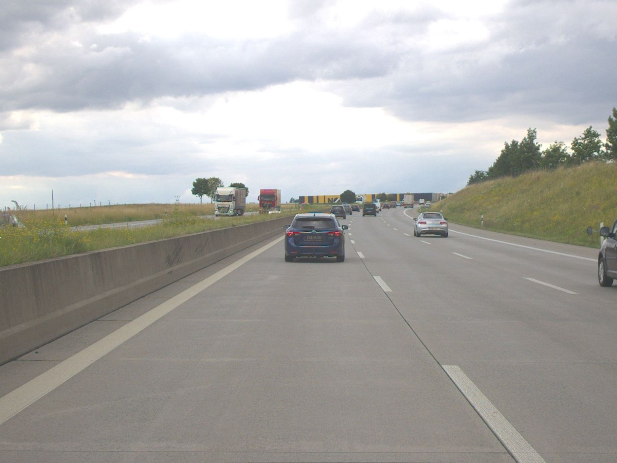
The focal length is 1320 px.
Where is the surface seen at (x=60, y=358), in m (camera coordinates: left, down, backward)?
(2.55, 1.30, -13.65)

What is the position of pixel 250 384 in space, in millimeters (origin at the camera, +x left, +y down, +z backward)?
(509, 1335, -11635)

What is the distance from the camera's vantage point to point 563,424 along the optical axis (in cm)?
954

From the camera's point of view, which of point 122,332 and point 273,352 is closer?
point 273,352

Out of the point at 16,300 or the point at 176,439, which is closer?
the point at 176,439

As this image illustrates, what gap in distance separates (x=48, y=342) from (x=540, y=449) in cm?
758

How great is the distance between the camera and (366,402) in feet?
35.0

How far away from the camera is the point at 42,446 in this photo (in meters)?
8.63

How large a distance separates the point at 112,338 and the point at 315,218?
21.4 meters

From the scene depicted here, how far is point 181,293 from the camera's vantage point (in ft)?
78.1

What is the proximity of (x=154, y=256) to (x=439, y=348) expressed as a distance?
10358 millimetres

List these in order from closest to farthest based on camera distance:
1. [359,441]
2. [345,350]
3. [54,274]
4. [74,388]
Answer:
1. [359,441]
2. [74,388]
3. [345,350]
4. [54,274]

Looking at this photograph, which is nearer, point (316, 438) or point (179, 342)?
point (316, 438)

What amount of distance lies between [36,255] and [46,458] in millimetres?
7842

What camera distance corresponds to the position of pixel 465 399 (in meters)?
10.8

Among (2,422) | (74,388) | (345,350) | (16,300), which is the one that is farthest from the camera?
(345,350)

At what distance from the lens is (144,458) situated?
8164 mm

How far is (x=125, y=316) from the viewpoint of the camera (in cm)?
1901

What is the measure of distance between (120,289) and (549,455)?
1256 cm

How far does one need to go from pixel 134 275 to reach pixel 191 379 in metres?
9.74

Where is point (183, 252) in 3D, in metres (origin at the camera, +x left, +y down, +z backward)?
(2.72, 0.46, -28.76)

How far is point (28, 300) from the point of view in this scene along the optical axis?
14.2 meters

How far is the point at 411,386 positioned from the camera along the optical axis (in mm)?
11689
